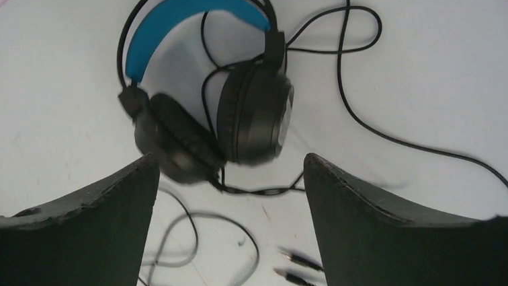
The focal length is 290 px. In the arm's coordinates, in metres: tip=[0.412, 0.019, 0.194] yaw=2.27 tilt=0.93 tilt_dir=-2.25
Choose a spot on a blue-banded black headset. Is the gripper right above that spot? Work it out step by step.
Blue-banded black headset: at (192, 154)
Spot straight below the gripper: (261, 149)
Error right in the picture ≈ -0.062 m
Error up in the picture ≈ -0.005 m
Picture right, in the arm's axes = (cos(yaw), sin(yaw)) = (cos(2.27), sin(2.27)) = (-0.644, 0.765)
Picture up, in the arm's axes = (-sin(yaw), cos(yaw)) = (-0.765, -0.644)
Move = error right · picture right + error up · picture up = -0.062 · (-0.644, 0.765) + (-0.005) · (-0.765, -0.644) = (0.044, -0.044) m
New position = tip + move = (0.412, 0.019) + (0.044, -0.044) = (0.456, -0.025) m
Distance to move = √(0.044² + (-0.044)²) = 0.062 m
Lined up (within 0.02 m)? 0.062 ≥ 0.02, so no
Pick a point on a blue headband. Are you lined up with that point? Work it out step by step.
Blue headband: at (190, 3)
Spot straight below the gripper: (261, 149)
Error right in the picture ≈ -0.081 m
Error up in the picture ≈ 0.153 m
Picture right, in the arm's axes = (cos(yaw), sin(yaw)) = (cos(2.27), sin(2.27)) = (-0.644, 0.765)
Picture up, in the arm's axes = (-sin(yaw), cos(yaw)) = (-0.765, -0.644)
Move = error right · picture right + error up · picture up = -0.081 · (-0.644, 0.765) + 0.153 · (-0.765, -0.644) = (-0.065, -0.160) m
New position = tip + move = (0.412, 0.019) + (-0.065, -0.160) = (0.347, -0.141) m
Distance to move = √((-0.065)² + (-0.160)²) = 0.173 m
Lined up (within 0.02 m)? 0.173 ≥ 0.02, so no
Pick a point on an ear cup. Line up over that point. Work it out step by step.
Ear cup: at (184, 128)
Spot straight below the gripper: (261, 149)
Error right in the picture ≈ -0.069 m
Error up in the picture ≈ 0.017 m
Picture right, in the arm's axes = (cos(yaw), sin(yaw)) = (cos(2.27), sin(2.27)) = (-0.644, 0.765)
Picture up, in the arm's axes = (-sin(yaw), cos(yaw)) = (-0.765, -0.644)
Move = error right · picture right + error up · picture up = -0.069 · (-0.644, 0.765) + 0.017 · (-0.765, -0.644) = (0.031, -0.064) m
New position = tip + move = (0.412, 0.019) + (0.031, -0.064) = (0.443, -0.045) m
Distance to move = √(0.031² + (-0.064)²) = 0.071 m
Already lined up (within 0.02 m)? 0.071 ≥ 0.02, so no
